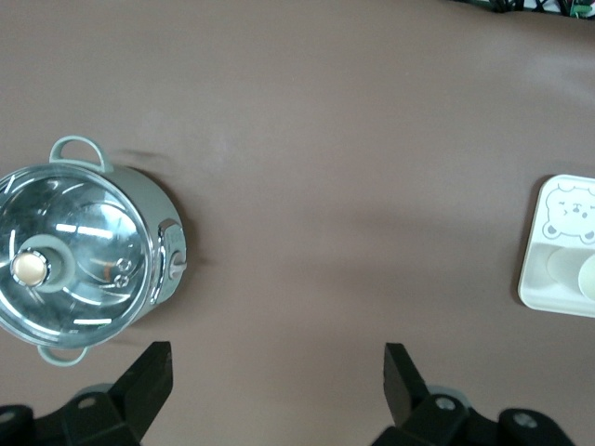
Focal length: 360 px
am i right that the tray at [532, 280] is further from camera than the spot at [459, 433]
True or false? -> true
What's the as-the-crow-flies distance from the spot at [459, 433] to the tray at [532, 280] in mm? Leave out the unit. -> 598
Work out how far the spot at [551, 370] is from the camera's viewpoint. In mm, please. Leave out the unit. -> 610
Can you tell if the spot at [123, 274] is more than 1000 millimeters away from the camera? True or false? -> false
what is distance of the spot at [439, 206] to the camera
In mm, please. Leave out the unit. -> 580
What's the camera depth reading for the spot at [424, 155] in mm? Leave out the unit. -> 571
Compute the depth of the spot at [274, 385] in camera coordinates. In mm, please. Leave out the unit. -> 616
